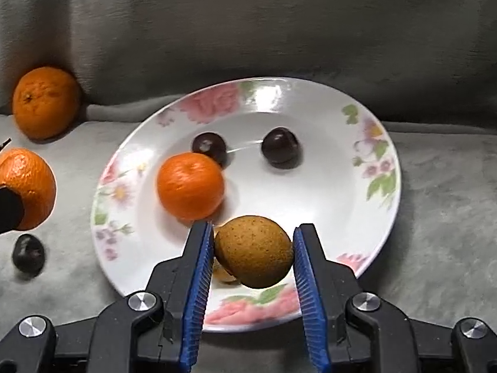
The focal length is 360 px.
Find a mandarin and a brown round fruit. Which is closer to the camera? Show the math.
Mandarin: pixel (190, 185), depth ~ 19.9 cm
Brown round fruit: pixel (253, 251), depth ~ 11.1 cm
Depths: 11.1 < 19.9
Closer to the camera: brown round fruit
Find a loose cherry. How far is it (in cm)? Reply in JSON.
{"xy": [28, 253], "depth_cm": 20.4}
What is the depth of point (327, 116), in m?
0.232
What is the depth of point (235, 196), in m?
0.225
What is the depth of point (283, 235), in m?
0.117
